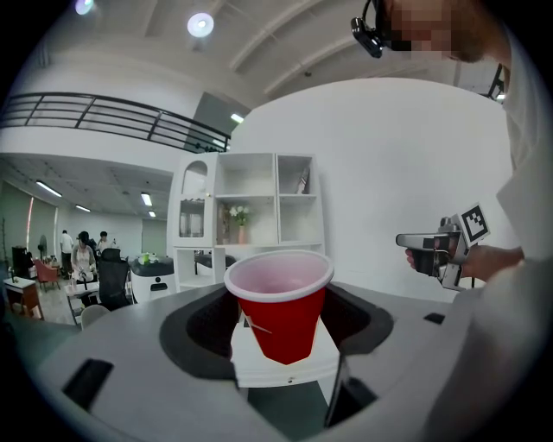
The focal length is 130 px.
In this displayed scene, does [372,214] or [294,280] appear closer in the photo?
[294,280]

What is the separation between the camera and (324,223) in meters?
1.009

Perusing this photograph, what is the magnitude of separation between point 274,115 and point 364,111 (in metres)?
1.306

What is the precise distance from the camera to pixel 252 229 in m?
1.022

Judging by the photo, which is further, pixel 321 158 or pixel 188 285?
pixel 321 158

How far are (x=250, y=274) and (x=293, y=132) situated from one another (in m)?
1.598

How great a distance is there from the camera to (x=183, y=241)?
2.395 ft

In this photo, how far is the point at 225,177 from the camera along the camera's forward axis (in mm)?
1009

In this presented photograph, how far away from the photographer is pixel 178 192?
0.761 m

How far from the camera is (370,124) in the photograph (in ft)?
2.454

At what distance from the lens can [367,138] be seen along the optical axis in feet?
2.535

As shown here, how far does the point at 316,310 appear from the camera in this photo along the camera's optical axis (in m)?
0.088

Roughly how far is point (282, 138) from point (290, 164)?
71.6 centimetres

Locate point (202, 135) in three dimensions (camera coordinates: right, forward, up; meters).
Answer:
(-1.598, 2.287, 1.790)

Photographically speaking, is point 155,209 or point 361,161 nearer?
point 361,161

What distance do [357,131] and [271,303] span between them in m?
1.244

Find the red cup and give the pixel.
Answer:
[282,306]

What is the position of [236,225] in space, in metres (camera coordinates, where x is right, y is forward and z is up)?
(-0.329, 1.018, -0.052)
